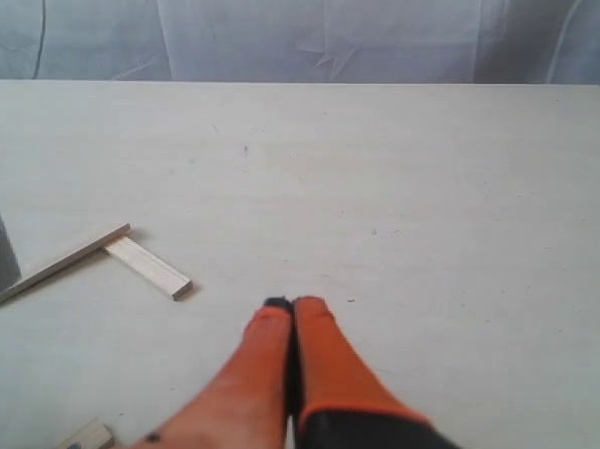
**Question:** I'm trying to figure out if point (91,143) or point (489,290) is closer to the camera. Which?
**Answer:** point (489,290)

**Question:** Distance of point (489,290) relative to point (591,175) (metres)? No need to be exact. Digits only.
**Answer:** 0.21

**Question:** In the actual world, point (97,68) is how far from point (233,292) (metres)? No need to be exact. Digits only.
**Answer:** 0.62

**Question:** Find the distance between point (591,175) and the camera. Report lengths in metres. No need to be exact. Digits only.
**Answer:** 0.49

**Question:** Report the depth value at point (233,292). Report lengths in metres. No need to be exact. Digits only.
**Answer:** 0.37

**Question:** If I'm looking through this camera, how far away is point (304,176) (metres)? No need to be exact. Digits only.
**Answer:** 0.49

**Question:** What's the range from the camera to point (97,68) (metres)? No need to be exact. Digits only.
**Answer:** 0.82

